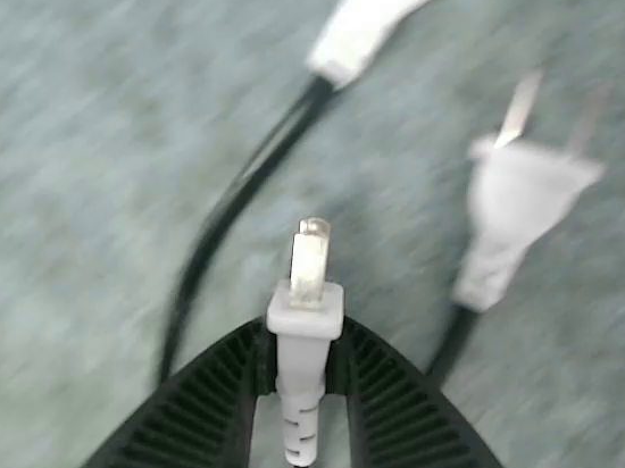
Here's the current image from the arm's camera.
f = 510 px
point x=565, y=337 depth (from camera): 5.3 inches
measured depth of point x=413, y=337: 5.1 inches
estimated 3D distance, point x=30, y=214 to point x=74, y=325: 1.1 inches
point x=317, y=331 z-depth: 4.3 inches
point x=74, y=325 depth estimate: 4.9 inches
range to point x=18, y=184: 4.7 inches
